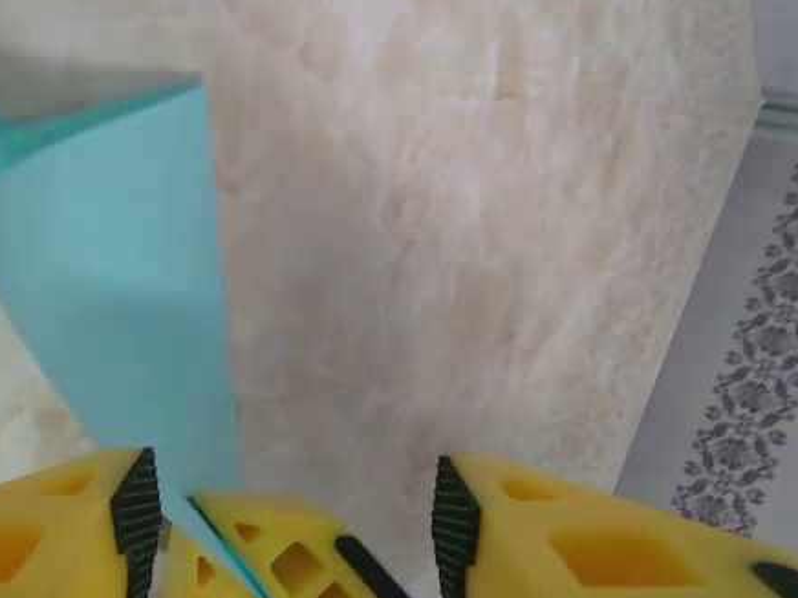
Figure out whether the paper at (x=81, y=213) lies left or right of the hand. left
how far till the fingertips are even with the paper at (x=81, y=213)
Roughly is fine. 0.08 metres
